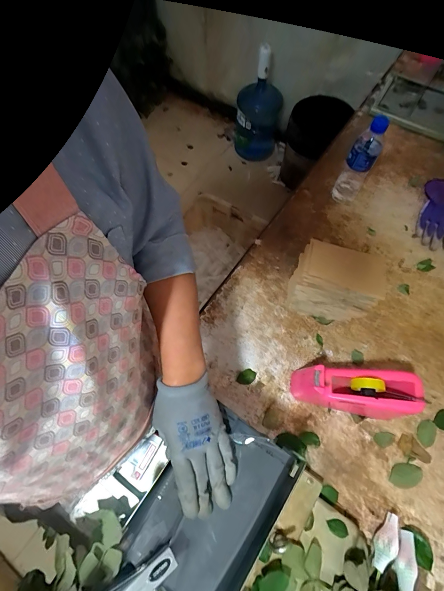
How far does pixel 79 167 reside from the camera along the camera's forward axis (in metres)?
0.235

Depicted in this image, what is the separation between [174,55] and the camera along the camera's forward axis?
1774 mm

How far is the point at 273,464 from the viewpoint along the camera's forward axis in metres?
0.400

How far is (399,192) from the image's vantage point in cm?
75.8

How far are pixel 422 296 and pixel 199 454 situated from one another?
60.0cm

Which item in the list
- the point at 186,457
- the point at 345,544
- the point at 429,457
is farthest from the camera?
the point at 429,457

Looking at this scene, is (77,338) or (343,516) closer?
(77,338)

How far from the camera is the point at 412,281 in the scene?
684 mm

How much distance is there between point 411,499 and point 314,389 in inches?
10.34

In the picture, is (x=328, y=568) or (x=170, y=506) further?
(x=328, y=568)

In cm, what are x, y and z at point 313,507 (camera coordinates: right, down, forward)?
(15.4, 35.4, 48.7)

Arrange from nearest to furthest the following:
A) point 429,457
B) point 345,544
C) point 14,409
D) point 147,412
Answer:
point 14,409 → point 147,412 → point 345,544 → point 429,457

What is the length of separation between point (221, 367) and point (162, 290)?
0.883 feet

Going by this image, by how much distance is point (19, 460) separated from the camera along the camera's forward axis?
0.797 ft

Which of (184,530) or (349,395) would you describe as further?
(349,395)

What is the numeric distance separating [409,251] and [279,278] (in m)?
0.335

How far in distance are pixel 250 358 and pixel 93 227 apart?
45.3cm

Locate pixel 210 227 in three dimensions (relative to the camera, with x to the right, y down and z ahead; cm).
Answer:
(-5.8, -33.9, 145.5)

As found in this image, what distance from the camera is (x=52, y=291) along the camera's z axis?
21.1 cm

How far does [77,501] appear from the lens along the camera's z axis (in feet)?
1.639

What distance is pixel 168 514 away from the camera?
1.222ft

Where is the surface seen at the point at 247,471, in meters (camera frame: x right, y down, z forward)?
(0.035, 0.242, 0.399)

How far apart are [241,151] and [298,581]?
188.7 cm
